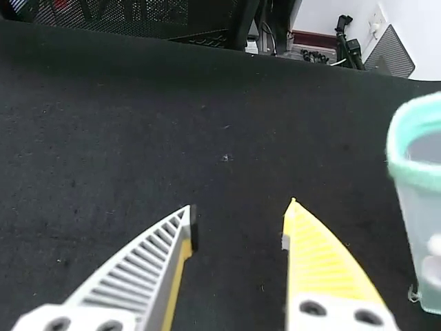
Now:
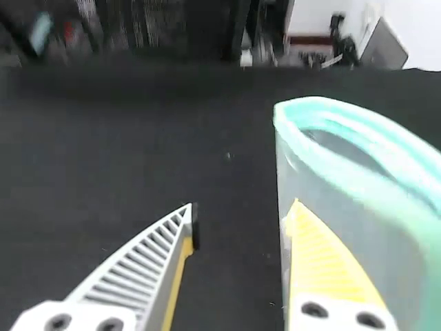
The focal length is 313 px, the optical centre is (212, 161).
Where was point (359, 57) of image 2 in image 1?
[363, 63]
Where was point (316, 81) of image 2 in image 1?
[330, 81]
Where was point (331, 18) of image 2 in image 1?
[338, 20]
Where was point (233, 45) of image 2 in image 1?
[239, 33]
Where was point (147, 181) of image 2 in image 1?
[126, 176]
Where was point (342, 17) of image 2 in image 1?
[349, 19]
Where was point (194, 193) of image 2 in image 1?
[180, 197]
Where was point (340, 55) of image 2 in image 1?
[344, 60]
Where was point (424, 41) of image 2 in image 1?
[432, 54]
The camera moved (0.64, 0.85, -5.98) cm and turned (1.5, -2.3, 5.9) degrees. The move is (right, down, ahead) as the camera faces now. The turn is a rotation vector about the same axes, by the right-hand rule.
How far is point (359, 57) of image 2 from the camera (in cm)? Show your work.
Same point in image 1: (363, 63)
Lens distortion: small
With the camera's turn undone = (363, 63) rotated by (-1.5, 2.3, -5.9) degrees = (367, 54)
Disparity in x = 367 - 359 = 8 px, too small to triangulate
Depth by eye ≈ 160.6 cm
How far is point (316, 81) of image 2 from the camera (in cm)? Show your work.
Same point in image 1: (330, 81)
Lens distortion: small
With the camera's turn undone = (330, 81) rotated by (-1.5, 2.3, -5.9) degrees = (335, 76)
Disparity in x = 335 - 316 = 19 px
Pixels from centre = 335 - 212 = 123 px
Depth = (focal length · move right - pixels from centre · move ahead) / disparity = (313 · 0.64 - 123 · (-5.98)) / 19 = (200.32 - (-735.54)) / 19 = 935.86 / 19 = 49.3 cm
